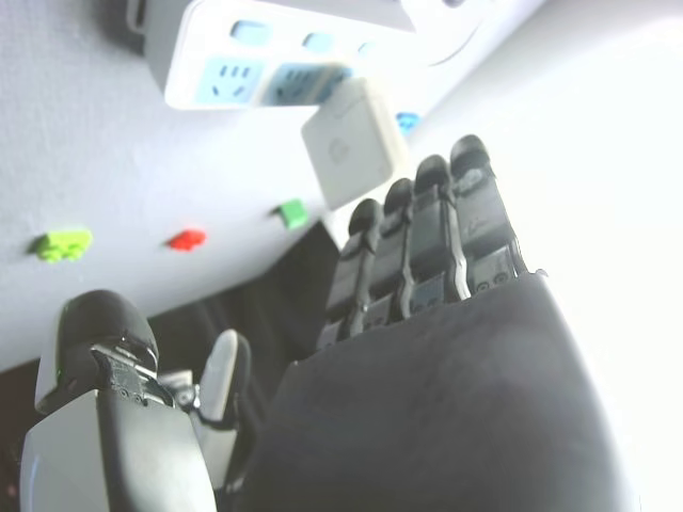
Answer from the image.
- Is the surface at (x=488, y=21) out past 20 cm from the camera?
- yes
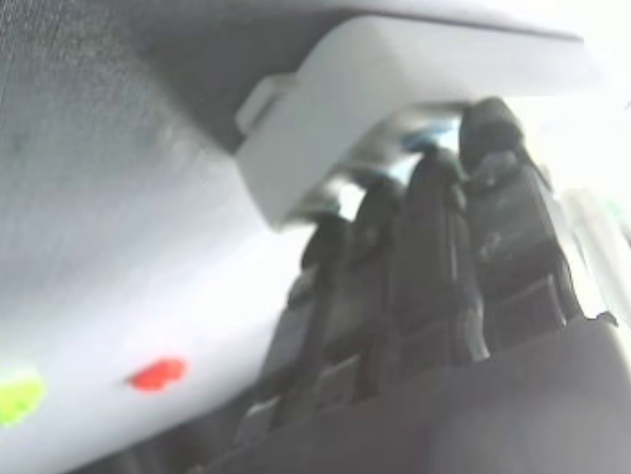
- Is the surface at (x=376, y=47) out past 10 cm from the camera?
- yes
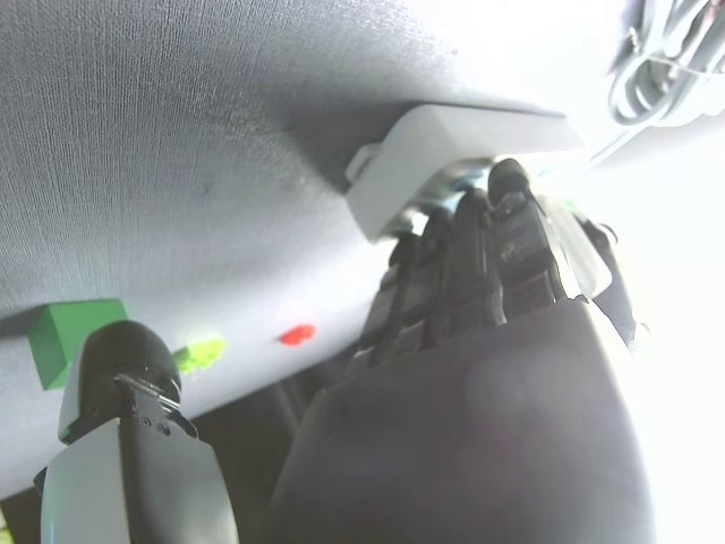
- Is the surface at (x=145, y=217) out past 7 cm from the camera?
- yes
